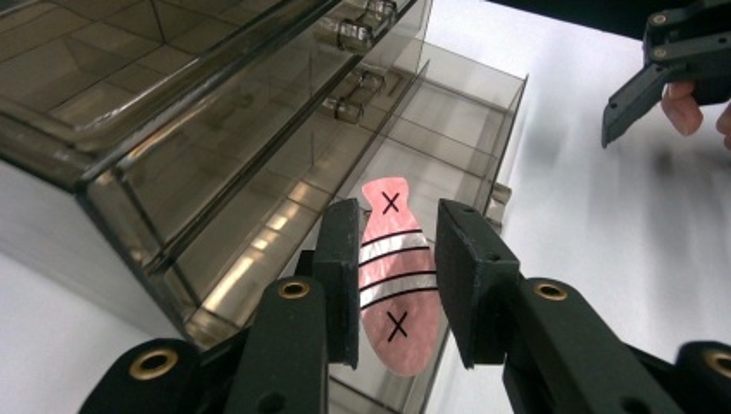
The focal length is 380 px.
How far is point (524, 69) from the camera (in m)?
0.30
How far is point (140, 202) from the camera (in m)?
0.08
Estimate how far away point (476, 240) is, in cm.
7.5
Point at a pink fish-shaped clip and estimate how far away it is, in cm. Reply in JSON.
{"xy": [397, 278], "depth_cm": 9.9}
